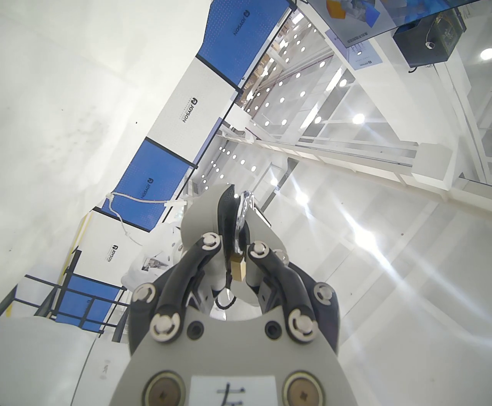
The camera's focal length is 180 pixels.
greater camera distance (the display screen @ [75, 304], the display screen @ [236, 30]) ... the display screen @ [75, 304]
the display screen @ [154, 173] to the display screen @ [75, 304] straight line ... 275.1 centimeters
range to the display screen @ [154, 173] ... 305.1 centimeters
